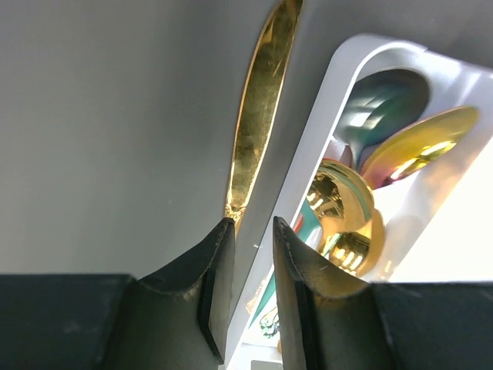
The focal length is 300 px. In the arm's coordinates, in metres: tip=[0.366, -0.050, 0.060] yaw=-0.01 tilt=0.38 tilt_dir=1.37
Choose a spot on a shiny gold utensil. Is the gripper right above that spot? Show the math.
Shiny gold utensil: at (271, 55)
Going straight down, the gripper lands at: (247, 182)
Gap right in the picture ≈ 0.013 m
Gap up in the picture ≈ 0.073 m
Picture right, in the arm's axes = (cos(yaw), sin(yaw)) = (cos(-0.01), sin(-0.01)) = (1.000, -0.010)
Picture up, in the arm's axes = (-sin(yaw), cos(yaw)) = (0.010, 1.000)
Move = gap right × picture right + gap up × picture up = 0.013 × (1.000, -0.010) + 0.073 × (0.010, 1.000) = (0.014, 0.073) m
Goal = tip + move = (0.366, -0.050) + (0.014, 0.073) = (0.380, 0.023) m
Distance to move = √(0.014² + 0.073²) = 0.074 m
Lined up (within 0.02 m)? 0.074 ≥ 0.02, so no
